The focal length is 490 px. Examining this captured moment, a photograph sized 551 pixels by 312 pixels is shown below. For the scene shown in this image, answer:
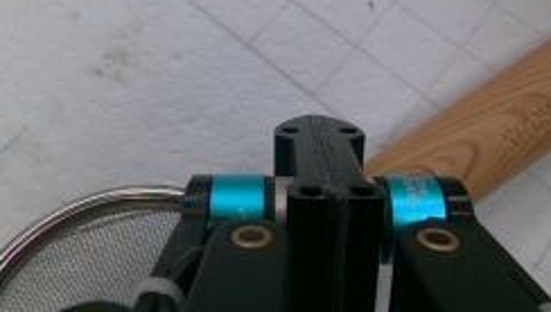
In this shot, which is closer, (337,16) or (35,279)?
(35,279)

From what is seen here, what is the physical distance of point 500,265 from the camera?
0.064 metres

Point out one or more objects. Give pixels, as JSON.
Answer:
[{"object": "mesh strainer", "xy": [48, 281]}]

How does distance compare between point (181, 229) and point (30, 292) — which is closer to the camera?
point (181, 229)

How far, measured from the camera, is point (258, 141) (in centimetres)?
13.1

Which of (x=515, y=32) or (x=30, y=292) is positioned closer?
(x=30, y=292)

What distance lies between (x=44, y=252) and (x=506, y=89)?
111 mm

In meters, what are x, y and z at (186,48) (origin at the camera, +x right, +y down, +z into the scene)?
(-0.025, -0.031, 0.138)

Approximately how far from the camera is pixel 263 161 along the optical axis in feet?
0.426

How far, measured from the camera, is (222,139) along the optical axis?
131 millimetres

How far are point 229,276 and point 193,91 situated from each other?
0.266 feet

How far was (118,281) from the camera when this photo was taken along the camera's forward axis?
0.102 m

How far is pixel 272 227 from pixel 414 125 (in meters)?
0.075

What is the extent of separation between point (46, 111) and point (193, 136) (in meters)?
0.041

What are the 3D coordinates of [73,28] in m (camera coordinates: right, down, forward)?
(-0.058, -0.037, 0.138)

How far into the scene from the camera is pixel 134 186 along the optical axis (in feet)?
0.374

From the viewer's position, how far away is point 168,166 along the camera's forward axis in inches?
5.05

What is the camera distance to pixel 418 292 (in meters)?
0.063
